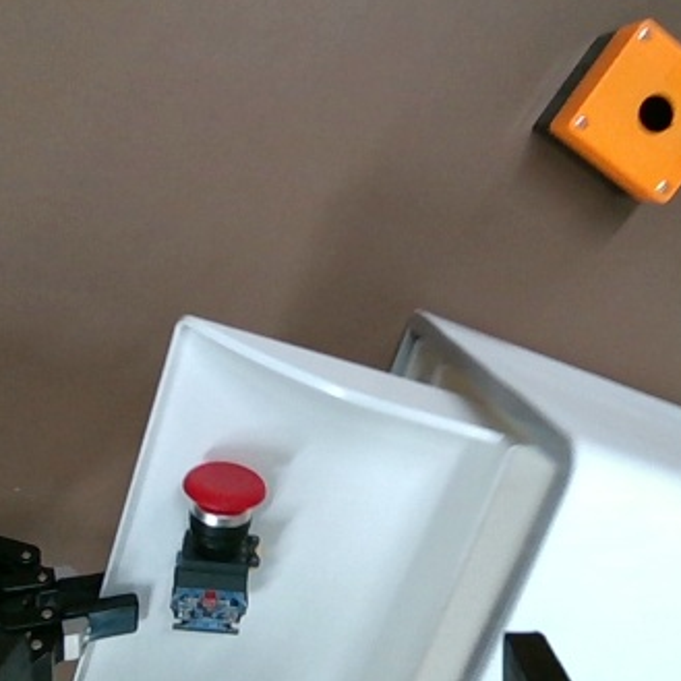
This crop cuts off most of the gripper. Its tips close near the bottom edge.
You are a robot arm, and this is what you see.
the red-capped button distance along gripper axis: 21.2 cm
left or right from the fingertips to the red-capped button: left
